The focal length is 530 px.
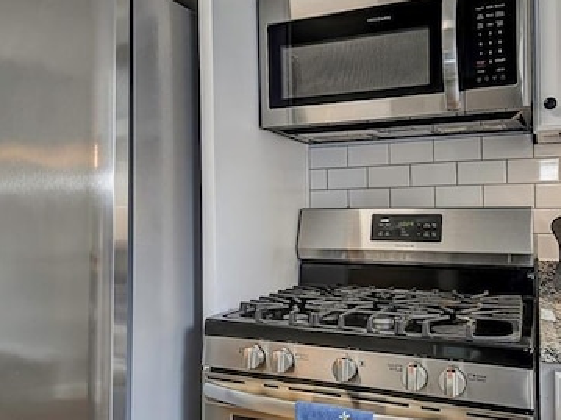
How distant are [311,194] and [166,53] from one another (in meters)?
0.82

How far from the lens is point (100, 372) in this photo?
4.26ft

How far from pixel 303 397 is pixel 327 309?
24 centimetres

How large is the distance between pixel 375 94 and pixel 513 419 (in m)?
0.92

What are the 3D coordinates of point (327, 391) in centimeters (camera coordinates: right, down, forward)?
(11, 42, 125)

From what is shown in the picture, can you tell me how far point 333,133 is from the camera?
182 cm

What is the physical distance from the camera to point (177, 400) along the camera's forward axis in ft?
5.01

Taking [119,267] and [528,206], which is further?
[528,206]

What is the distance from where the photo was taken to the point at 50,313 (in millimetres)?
1346

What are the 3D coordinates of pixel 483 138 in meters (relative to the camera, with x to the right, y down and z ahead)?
(0.70, -0.25, 1.77)

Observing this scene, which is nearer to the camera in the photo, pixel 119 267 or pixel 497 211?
pixel 119 267

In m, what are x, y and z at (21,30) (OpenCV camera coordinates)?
(-0.65, -0.46, 1.40)

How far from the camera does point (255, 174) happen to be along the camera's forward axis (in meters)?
1.70

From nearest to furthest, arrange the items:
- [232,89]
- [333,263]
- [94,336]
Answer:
[94,336] → [232,89] → [333,263]

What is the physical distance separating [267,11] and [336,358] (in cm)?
108

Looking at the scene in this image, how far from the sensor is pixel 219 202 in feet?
4.93

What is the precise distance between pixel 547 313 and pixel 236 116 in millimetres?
1043

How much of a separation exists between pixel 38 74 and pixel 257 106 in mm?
626

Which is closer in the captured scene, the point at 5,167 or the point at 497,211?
the point at 5,167

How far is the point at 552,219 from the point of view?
1677mm

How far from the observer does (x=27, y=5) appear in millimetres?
1390

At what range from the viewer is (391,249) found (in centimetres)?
181

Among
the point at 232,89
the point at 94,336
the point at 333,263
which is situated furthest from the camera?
the point at 333,263
